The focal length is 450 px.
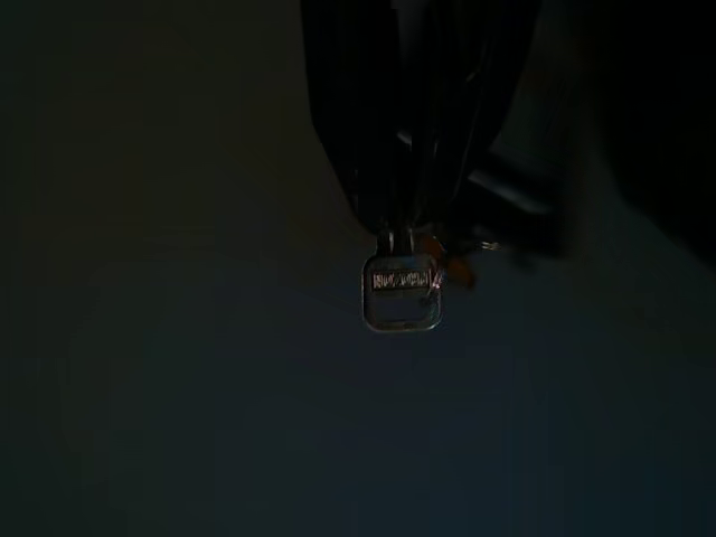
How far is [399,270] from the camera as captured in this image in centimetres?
9.9

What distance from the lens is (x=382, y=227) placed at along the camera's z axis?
9.1 cm

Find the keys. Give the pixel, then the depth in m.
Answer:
(401, 293), 0.102 m

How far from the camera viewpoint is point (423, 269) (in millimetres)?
98
